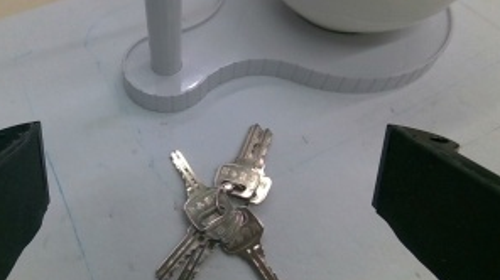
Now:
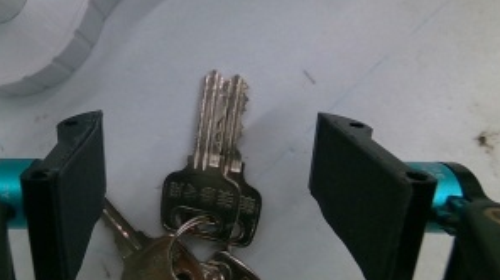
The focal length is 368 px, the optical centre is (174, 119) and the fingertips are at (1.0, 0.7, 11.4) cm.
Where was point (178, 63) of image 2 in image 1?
[239, 117]
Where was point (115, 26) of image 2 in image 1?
[213, 95]
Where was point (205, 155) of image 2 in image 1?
[245, 155]
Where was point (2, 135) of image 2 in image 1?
[141, 126]
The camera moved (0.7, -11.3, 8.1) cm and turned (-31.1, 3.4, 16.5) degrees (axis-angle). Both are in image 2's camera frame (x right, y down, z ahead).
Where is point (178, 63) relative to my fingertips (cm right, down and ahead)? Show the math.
Match in image 1: (239, 117)
Lens distortion: small
With the camera's turn undone = (239, 117) rotated by (31.1, -3.4, -16.5) degrees = (190, -122)
Disparity in y = -122 - 63 = -185 px
Pixels from centre = -122 - 119 = -241 px
Depth = (focal length · move down - pixels from centre · move ahead) / disparity = (368 · (-11.3) - (-241) · 8.1) / (-185) = (-4158.4 - (-1952.1)) / (-185) = -2206.3 / (-185) = 11.9 cm
Right of the camera = (x - centre x) · depth / focal length = (178 - 174) · 11.9 / 368 = 0.1 cm
Down from the camera = (y - centre y) · depth / focal length = (63 - 119) · 11.9 / 368 = -1.8 cm
From the fingertips = (right, down, depth) - fingertips = (0.1, -1.8, 11.9) - (1.0, 0.7, 11.4) = (-0.9, -2.5, 0.5) cm
Between the fingers? no
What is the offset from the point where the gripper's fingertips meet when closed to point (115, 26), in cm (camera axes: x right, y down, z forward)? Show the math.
Match in image 1: (213, 95)
Lens distortion: small
With the camera's turn undone = (213, 95) rotated by (31.1, -3.4, -16.5) degrees = (153, -143)
Disparity in y = -143 - 26 = -169 px
Pixels from centre = -143 - 119 = -262 px
Depth = (focal length · move down - pixels from centre · move ahead) / disparity = (368 · (-11.3) - (-262) · 8.1) / (-169) = (-4158.4 - (-2122.2)) / (-169) = -2036.2 / (-169) = 12.0 cm
Right of the camera = (x - centre x) · depth / focal length = (115 - 174) · 12.0 / 368 = -1.9 cm
Down from the camera = (y - centre y) · depth / focal length = (26 - 119) · 12.0 / 368 = -3.0 cm
From the fingertips = (right, down, depth) - fingertips = (-1.9, -3.0, 12.0) - (1.0, 0.7, 11.4) = (-2.9, -3.7, 0.6) cm
Between the fingers? no
